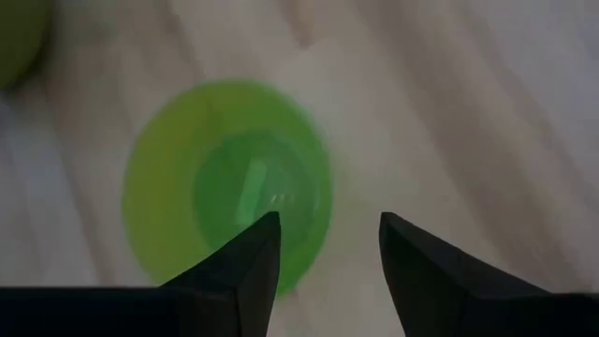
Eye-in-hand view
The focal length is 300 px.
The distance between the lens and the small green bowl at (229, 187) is 7.8 inches.
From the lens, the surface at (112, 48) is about 9.4 inches away.
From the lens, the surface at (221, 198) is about 7.9 inches away.
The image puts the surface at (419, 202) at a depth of 6.6 inches.
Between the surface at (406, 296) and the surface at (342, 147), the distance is 4.3 inches.
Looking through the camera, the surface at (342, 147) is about 7.1 inches away.
